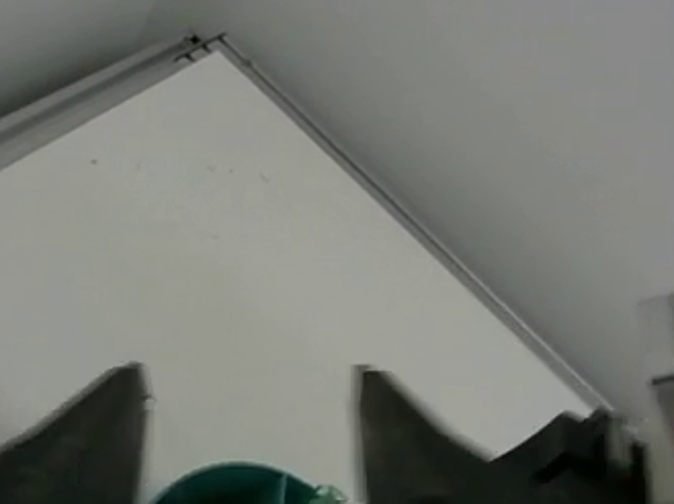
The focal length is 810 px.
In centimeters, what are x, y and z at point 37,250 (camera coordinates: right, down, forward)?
(-19.7, -0.1, 51.5)

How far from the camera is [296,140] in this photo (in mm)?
757

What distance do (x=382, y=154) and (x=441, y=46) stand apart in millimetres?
127

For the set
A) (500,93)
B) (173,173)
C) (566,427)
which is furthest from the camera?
(500,93)

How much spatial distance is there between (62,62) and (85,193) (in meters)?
0.24

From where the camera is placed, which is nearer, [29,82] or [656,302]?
[656,302]

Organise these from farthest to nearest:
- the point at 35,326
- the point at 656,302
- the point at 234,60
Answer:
the point at 234,60 → the point at 35,326 → the point at 656,302

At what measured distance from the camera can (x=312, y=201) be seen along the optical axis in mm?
716

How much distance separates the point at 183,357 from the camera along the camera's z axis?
1.750 ft

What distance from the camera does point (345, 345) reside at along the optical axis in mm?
634

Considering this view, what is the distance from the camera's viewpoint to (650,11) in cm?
67.1

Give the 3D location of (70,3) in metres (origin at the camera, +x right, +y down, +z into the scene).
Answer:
(-0.227, -0.212, 0.678)

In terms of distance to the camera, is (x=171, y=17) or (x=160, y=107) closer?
(x=160, y=107)

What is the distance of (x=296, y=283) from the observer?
2.103 ft

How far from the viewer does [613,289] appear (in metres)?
0.79

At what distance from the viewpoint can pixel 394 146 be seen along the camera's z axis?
815mm

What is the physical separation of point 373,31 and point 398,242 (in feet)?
0.66

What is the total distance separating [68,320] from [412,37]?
42.8 centimetres

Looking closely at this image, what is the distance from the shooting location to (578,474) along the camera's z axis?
9.79 inches

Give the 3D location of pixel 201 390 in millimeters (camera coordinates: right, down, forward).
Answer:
(-91, 92, 528)

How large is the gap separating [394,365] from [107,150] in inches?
11.11

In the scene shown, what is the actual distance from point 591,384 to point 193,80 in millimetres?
507

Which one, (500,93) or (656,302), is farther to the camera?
(500,93)
